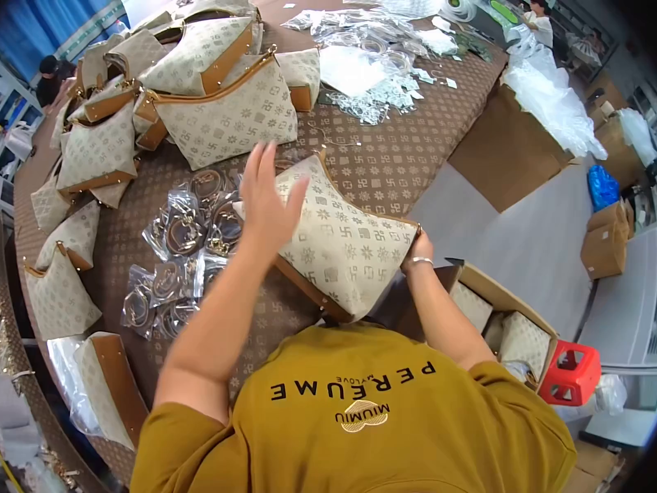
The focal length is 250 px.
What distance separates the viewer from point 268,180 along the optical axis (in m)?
0.304

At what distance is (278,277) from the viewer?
1.685 ft

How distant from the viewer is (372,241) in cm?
40.9

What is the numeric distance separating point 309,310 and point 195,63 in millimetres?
604

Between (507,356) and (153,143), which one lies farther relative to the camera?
(507,356)

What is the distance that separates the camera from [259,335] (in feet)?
1.590

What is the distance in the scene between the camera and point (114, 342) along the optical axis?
411 mm

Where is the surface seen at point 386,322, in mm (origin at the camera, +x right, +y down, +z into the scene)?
(271, 349, 1120)

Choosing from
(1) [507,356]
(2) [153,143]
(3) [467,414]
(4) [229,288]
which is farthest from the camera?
(1) [507,356]

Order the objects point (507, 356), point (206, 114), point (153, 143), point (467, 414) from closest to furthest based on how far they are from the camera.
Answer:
point (467, 414), point (206, 114), point (153, 143), point (507, 356)

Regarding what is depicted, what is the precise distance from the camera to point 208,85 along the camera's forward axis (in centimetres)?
45.6

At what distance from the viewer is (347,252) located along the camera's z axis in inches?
15.09

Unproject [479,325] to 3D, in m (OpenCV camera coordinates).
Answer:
(0.655, 0.331, 0.906)

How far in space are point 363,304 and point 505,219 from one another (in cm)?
139.2

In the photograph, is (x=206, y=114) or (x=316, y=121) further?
(x=316, y=121)

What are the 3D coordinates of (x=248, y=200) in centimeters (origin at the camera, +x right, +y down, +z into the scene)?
(-10.2, -6.0, 31.1)

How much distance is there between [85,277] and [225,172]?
1.883ft

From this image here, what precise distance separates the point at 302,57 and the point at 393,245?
0.553 metres

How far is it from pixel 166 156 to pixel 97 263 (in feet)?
1.276

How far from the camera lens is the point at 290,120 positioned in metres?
0.531

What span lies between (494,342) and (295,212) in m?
1.142

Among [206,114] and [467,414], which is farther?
[206,114]

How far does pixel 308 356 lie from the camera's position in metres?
0.272
